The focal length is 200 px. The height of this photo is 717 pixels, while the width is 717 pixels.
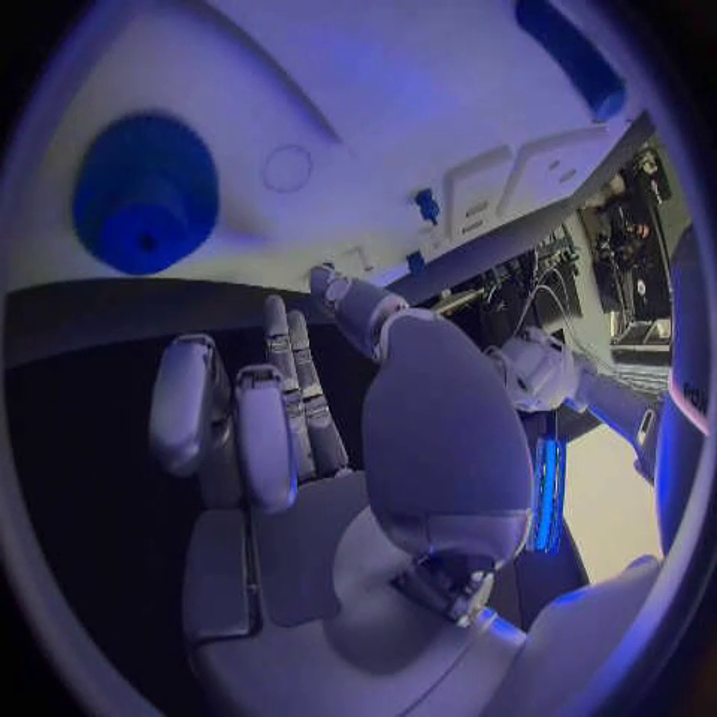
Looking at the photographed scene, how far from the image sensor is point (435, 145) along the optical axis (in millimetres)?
83

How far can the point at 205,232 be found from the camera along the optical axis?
0.06 metres

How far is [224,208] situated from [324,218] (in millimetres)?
63

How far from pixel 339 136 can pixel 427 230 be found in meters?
0.15

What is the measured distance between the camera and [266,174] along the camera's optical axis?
71 millimetres

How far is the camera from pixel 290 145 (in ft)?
0.21

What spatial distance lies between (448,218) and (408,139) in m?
0.11

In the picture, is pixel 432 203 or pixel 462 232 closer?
pixel 432 203

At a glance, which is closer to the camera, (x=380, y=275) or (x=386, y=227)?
(x=386, y=227)

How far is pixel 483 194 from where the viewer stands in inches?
5.12

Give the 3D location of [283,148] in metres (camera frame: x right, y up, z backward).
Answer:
(-0.028, 0.069, -0.063)

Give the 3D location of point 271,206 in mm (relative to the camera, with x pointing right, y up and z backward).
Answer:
(-43, 64, -90)

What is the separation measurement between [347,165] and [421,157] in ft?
0.15

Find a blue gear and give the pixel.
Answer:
(144, 196)

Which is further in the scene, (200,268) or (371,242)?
(371,242)

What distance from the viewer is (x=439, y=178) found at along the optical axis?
0.370 ft

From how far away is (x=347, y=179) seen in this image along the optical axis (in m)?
0.09

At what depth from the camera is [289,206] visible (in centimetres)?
9.6
